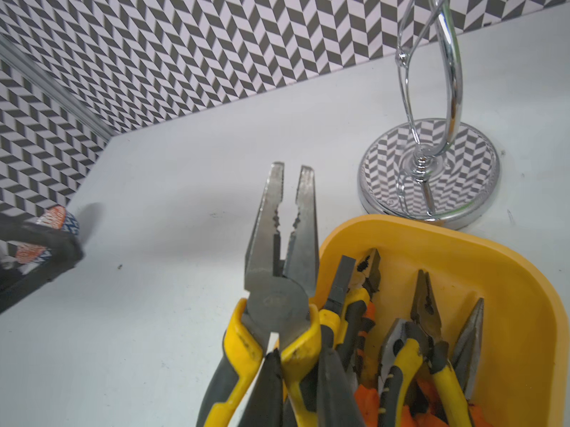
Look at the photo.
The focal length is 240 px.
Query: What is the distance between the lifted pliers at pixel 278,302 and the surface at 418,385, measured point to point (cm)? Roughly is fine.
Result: around 15 cm
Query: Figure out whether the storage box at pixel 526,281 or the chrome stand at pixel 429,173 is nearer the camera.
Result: the storage box
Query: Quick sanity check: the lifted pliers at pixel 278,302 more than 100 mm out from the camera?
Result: nope
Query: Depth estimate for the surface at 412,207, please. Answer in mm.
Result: around 240 mm
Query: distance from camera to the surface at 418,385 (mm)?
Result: around 161 mm
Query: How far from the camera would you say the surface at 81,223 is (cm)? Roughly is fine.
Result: around 54 cm
